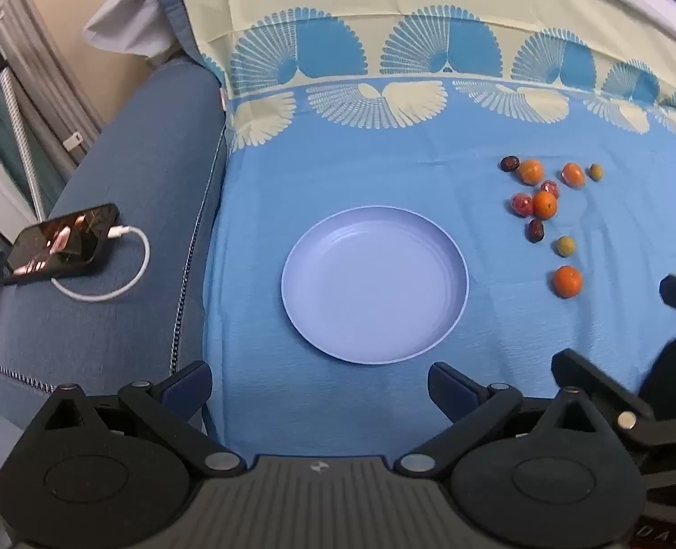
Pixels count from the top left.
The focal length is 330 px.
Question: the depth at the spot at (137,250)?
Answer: 269 millimeters

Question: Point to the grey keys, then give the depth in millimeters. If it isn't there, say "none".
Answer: none

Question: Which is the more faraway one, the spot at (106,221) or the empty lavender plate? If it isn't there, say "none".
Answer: the empty lavender plate

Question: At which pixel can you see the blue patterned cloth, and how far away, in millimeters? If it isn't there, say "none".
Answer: (377,164), 482 millimeters

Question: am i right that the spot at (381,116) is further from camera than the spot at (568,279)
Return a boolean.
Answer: true

